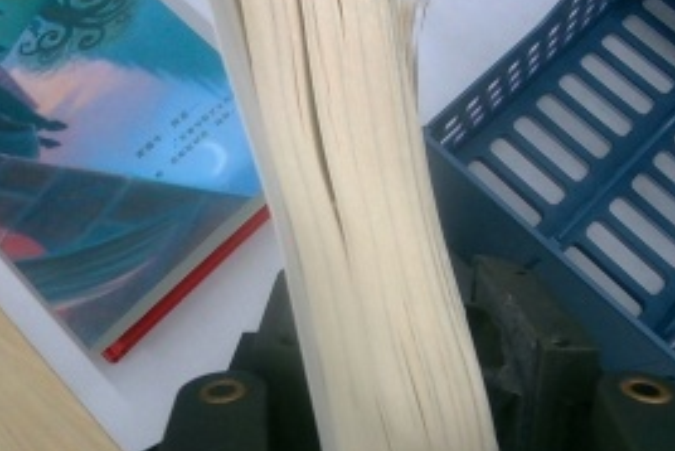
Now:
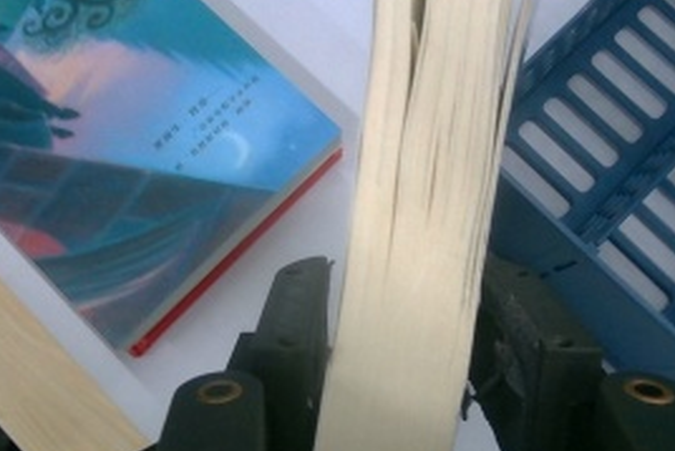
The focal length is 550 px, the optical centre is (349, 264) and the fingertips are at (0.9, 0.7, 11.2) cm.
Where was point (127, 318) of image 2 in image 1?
[101, 318]
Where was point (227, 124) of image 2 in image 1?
[207, 135]
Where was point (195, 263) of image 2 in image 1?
[171, 264]
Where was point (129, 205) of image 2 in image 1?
[110, 209]
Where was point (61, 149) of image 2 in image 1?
[47, 158]
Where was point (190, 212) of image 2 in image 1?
[168, 217]
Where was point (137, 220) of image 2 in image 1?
[116, 224]
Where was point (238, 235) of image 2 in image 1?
[215, 239]
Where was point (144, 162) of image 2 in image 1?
[126, 170]
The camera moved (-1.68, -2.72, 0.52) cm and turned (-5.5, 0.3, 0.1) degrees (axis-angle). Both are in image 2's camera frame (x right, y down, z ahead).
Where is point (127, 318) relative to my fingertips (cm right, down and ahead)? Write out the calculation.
Match in image 1: (101, 318)
Lens distortion: small
Corrected for the turn = (101, 318) rotated by (5.5, -0.3, -0.1) degrees = (99, 266)
Parallax in y = 266 − 318 = -52 px
Pixels from centre = 266 − 264 = 2 px
Depth = (focal length × move down − pixels from centre × move ahead) / parallax = (550 × (-2.72) − 2 × 0.52) / (-52) = (-1496 − 1.04) / (-52) = -1497.04 / (-52) = 28.8 cm
Right of the camera = (x − centre x) × depth / focal length = (127 − 349) × 28.8 / 550 = -11.6 cm
Down from the camera = (y − centre y) × depth / focal length = (318 − 264) × 28.8 / 550 = 2.8 cm
From the fingertips = (right, down, depth) − fingertips = (-11.6, 2.8, 28.8) − (0.9, 0.7, 11.2) = (-12.5, 2.1, 17.6) cm
Would the fingertips close on that exact spot? no
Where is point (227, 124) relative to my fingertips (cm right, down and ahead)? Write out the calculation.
Match in image 1: (207, 135)
Lens distortion: small
Corrected for the turn = (207, 135) rotated by (5.5, -0.3, -0.1) degrees = (200, 78)
Parallax in y = 78 − 124 = -46 px
Pixels from centre = 78 − 264 = -186 px
Depth = (focal length × move down − pixels from centre × move ahead) / parallax = (550 × (-2.72) − (-186) × 0.52) / (-46) = (-1496 − (-96.72)) / (-46) = -1399.28 / (-46) = 30.4 cm
Right of the camera = (x − centre x) × depth / focal length = (227 − 349) × 30.4 / 550 = -6.7 cm
Down from the camera = (y − centre y) × depth / focal length = (124 − 264) × 30.4 / 550 = -7.7 cm
From the fingertips = (right, down, depth) − fingertips = (-6.7, -7.7, 30.4) − (0.9, 0.7, 11.2) = (-7.6, -8.4, 19.2) cm
Would the fingertips close on that exact spot? no
